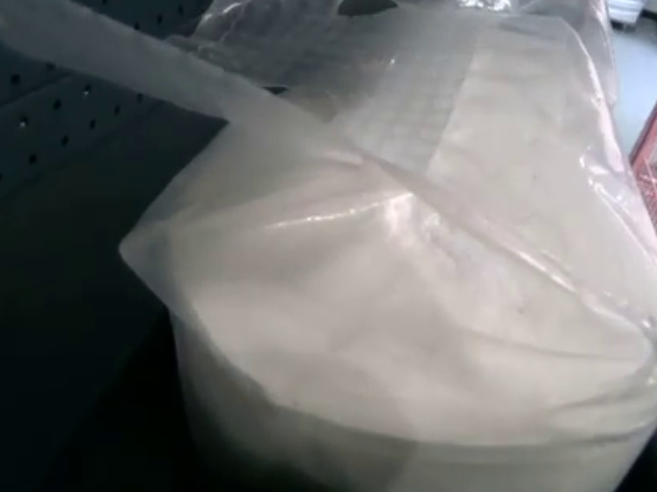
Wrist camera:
depth diff point (187,127) - point (36,261) = 0.11 meters
point-to-point distance point (36,261)–point (187,127) = 0.16 meters
estimated depth of point (168,166) = 0.36 meters
closer to viewer point (68,131) vs point (115,309) = Point (115,309)
